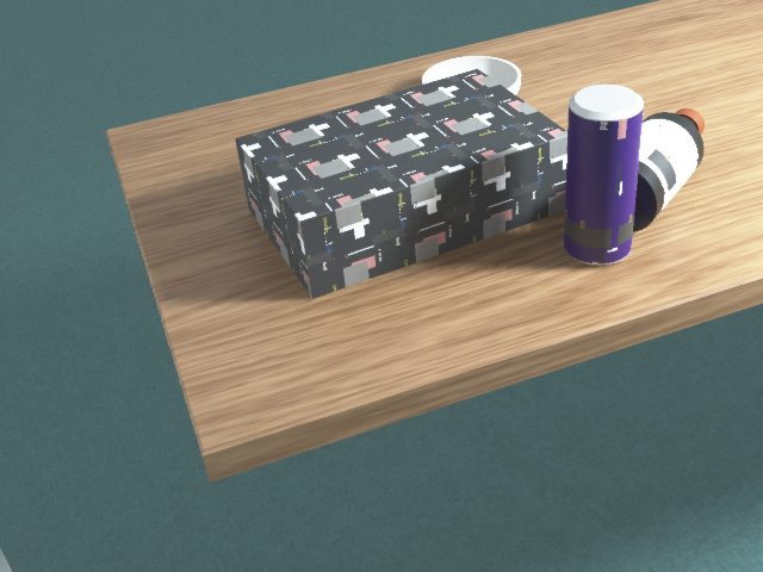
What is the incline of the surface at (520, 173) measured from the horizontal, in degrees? 90°.
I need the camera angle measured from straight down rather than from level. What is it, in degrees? 53°.
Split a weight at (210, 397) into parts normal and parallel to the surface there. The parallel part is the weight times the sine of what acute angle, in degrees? 0°.
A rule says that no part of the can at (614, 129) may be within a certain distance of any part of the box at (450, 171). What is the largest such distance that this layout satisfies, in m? 0.034 meters.
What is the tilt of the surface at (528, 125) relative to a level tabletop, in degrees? 0°.
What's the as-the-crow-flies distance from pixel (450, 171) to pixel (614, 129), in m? 0.133 meters.
